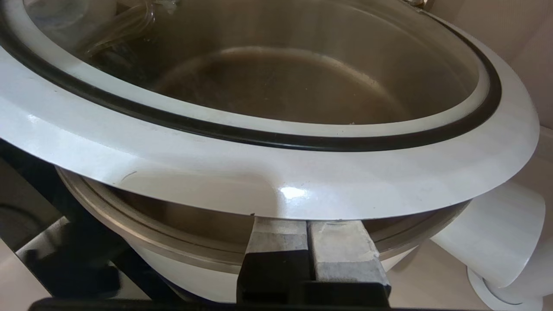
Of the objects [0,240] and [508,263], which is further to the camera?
[0,240]

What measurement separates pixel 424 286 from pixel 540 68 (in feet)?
0.85

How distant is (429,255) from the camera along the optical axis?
0.849 feet

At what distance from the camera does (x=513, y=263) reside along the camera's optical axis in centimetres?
16.0

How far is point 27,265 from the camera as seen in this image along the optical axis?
219mm

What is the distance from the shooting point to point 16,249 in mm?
227

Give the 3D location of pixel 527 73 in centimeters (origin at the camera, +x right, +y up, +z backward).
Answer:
(27.1, 9.0, -29.8)

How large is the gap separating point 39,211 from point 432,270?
363 millimetres

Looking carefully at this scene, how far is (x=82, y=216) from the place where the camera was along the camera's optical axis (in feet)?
0.82

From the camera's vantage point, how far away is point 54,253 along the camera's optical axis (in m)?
0.23

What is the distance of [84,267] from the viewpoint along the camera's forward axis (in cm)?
22.0

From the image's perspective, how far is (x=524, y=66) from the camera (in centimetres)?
29.7

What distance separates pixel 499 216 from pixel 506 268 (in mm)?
30

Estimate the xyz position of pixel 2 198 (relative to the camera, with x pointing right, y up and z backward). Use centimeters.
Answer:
(-25.8, -3.9, -25.8)

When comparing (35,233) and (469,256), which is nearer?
(469,256)

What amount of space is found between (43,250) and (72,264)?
30 millimetres

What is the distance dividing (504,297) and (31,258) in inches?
15.44

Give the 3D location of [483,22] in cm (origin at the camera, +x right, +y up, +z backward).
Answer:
(22.2, 14.4, -29.7)

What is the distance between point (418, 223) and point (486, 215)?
0.246 ft

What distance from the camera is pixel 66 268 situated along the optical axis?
219mm
